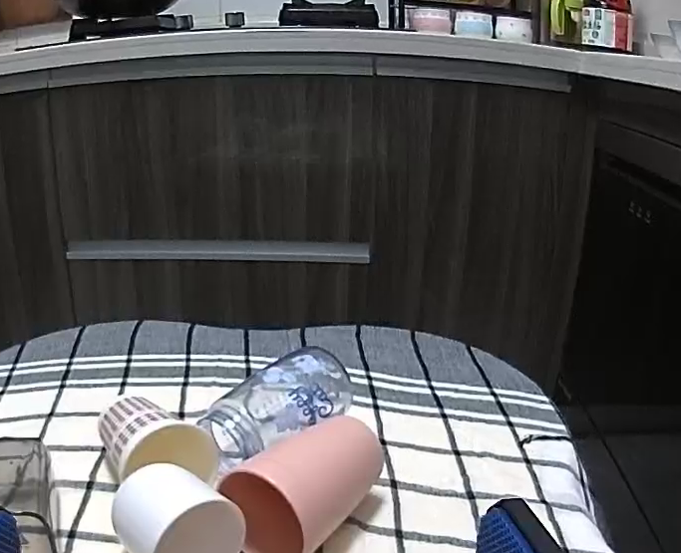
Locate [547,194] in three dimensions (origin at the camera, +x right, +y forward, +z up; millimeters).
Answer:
(388, 1097, 156)

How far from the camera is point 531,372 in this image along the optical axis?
1226mm

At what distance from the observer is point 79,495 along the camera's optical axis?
0.41 metres

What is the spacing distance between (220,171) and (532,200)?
0.57m

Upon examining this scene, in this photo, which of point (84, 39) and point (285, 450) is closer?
point (285, 450)

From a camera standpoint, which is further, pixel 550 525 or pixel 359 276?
pixel 359 276

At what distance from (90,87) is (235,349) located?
66.0cm

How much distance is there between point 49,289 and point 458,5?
1.08 metres

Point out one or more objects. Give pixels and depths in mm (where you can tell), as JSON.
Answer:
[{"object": "white cup", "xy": [176, 528], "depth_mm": 310}, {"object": "smoky clear square cup", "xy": [10, 496]}, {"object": "patterned cup", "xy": [152, 436], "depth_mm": 377}, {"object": "clear printed glass bottle", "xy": [284, 402]}, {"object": "pink cup", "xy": [304, 488], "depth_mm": 343}]

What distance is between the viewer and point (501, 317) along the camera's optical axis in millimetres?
1185

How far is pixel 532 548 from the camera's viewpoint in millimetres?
95

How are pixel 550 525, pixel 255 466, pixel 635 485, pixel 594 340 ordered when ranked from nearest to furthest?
pixel 255 466 → pixel 550 525 → pixel 635 485 → pixel 594 340

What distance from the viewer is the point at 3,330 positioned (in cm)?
118.3

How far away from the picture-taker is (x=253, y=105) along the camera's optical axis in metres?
1.04

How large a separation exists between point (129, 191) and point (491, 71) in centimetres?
69.0

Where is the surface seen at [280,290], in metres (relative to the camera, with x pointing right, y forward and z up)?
(-0.113, 1.160, -0.026)

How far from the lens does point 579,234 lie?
1.11 m

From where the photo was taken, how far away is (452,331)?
1.20m
